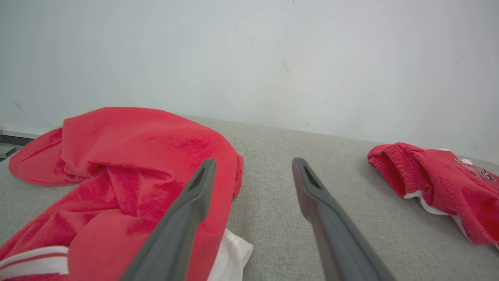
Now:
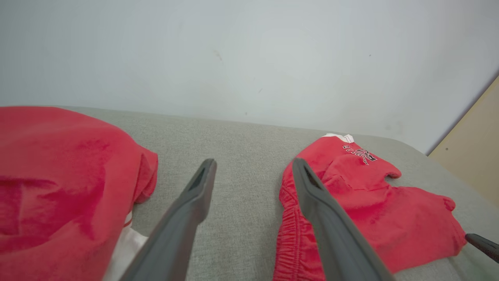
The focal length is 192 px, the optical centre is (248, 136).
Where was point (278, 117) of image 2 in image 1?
[343, 129]
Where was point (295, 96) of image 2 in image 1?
[363, 107]
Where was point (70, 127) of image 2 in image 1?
[176, 126]
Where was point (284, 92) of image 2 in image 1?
[351, 102]
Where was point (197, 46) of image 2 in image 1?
[265, 57]
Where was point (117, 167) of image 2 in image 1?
[217, 165]
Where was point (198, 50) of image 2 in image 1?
[265, 61]
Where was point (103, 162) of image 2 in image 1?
[203, 160]
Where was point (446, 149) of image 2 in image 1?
out of view
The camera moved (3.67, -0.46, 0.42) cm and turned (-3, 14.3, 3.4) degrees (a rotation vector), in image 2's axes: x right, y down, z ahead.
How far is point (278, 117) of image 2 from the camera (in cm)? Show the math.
In image 1: (343, 129)
Lens distortion: small
Without the rotation = (343, 129) rotated by (3, -14.3, -3.4) degrees = (288, 116)
Shift in x = 288 - 278 = 10 px
Pixels from centre = 288 - 248 = 40 px
Depth = (focal length * move right - pixels from centre * move ahead) / shift = (192 * 3.67 - 40 * 0.42) / 10 = (704.64 - 16.8) / 10 = 687.84 / 10 = 68.8 cm
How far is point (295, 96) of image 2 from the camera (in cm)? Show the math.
In image 1: (363, 107)
Lens distortion: small
Without the rotation = (363, 107) rotated by (3, -14.3, -3.4) degrees = (304, 95)
Shift in x = 304 - 295 = 9 px, too small to triangulate
Depth: about 66.3 cm
